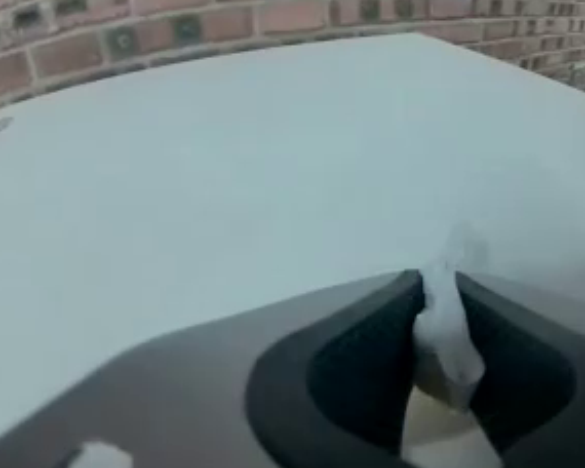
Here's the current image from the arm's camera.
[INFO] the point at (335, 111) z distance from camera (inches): 11
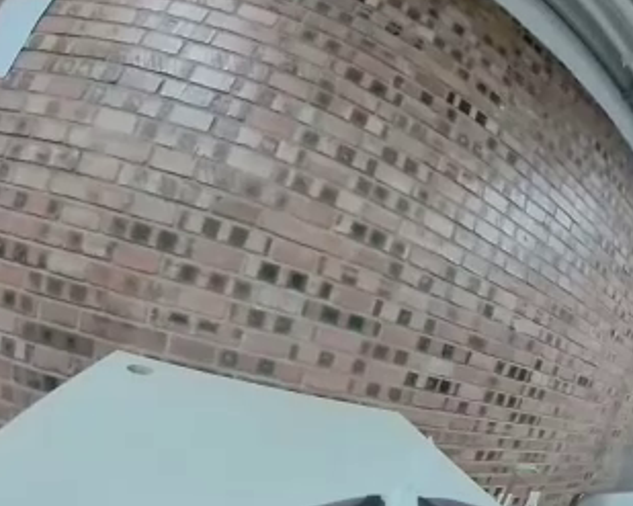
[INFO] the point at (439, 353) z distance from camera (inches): 34
